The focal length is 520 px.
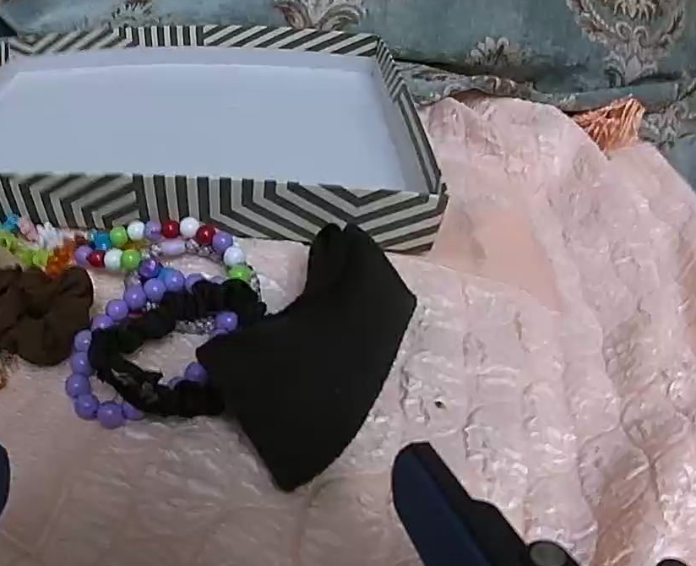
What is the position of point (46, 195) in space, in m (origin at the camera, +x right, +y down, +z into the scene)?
(-0.146, -0.045, 0.220)

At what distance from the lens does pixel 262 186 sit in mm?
229

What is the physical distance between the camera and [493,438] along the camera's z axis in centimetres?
19.1

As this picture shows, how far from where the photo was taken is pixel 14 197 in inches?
8.59

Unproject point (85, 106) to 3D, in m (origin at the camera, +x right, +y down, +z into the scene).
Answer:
(-0.188, -0.136, 0.334)

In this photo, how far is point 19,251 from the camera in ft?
0.694

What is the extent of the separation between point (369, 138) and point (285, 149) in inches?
2.36

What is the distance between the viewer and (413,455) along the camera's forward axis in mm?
104

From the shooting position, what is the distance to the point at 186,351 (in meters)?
0.196

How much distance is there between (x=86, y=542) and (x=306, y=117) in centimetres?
30.2

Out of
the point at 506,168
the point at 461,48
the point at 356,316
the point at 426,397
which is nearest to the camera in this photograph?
the point at 356,316

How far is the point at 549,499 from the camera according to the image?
0.172 metres

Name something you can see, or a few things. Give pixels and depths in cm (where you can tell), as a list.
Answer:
- brown scrunchie [5, 312]: 16.7 cm
- purple bead bracelet [94, 376]
- black-and-white striped box [187, 211]: 23.5 cm
- black scrunchie [170, 351]: 19.4 cm

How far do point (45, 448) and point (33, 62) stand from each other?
14.99 inches

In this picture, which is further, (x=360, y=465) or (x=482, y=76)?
(x=482, y=76)

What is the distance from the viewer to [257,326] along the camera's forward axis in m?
0.165

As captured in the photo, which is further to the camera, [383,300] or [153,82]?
[153,82]

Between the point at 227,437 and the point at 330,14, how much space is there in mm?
381
